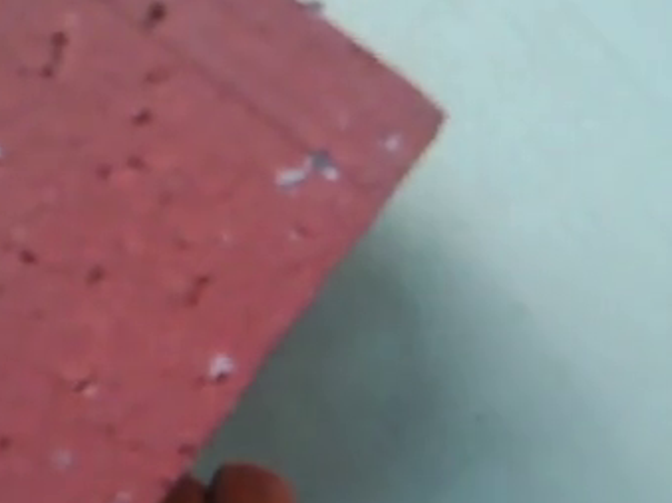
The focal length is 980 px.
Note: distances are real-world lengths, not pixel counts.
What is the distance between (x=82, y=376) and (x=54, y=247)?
0.45 inches

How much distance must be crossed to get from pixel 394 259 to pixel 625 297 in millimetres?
38

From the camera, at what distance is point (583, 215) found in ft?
0.55

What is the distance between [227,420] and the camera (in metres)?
0.16

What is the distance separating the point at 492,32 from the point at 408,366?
0.184 ft

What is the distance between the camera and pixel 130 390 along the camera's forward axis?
80 mm

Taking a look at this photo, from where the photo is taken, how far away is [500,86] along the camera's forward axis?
165mm

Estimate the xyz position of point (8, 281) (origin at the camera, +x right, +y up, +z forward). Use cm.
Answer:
(-2.6, -0.2, 7.6)

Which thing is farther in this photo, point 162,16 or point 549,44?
point 549,44

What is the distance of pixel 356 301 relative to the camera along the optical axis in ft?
0.54

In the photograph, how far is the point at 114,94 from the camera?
7.3cm

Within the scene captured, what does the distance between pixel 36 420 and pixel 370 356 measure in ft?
0.30

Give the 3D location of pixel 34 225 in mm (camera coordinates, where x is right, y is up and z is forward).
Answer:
(-24, 2, 75)

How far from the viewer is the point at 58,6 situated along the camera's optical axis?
0.231ft

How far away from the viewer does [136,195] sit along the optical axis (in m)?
0.07

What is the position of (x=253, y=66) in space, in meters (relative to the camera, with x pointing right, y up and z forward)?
(-0.006, 0.014, 0.074)

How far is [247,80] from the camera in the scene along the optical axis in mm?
74

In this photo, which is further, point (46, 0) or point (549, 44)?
point (549, 44)

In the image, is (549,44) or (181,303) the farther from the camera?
(549,44)

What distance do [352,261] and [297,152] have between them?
89mm
